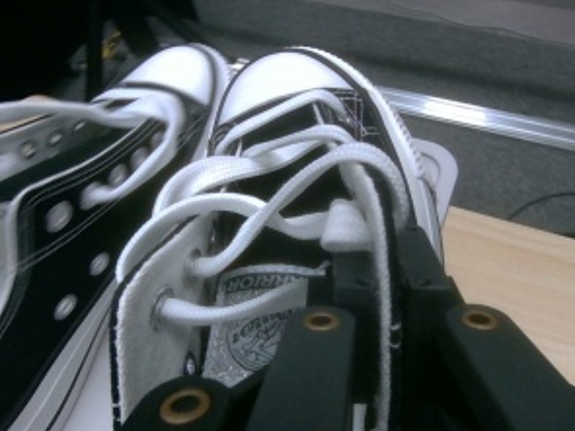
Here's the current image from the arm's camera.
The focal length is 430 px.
> How far into the scene is the surface at (203, 12), counting from the camera? Roughly is fine.
around 1.7 metres
> How much farther from the viewer is the surface at (390, 22) than the surface at (92, 125)? Roughly is fine.
around 1.3 metres
> I'd like to know which is nearer the camera: the resting sneaker seen at (47, 231) or the surface at (544, 92).
the resting sneaker seen at (47, 231)
> Which is at a greater distance from the camera, the surface at (536, 340) or the surface at (377, 43)?
the surface at (377, 43)
> dist the surface at (390, 22) to the resting sneaker seen at (47, 231)? Roughly is fine.
around 1.6 metres
> How far is the surface at (92, 125) to the surface at (377, 43)? Roughly is fine.
around 1.4 metres
> Quick one: depth of the surface at (457, 94)? Roughly is fine.
around 1.3 metres
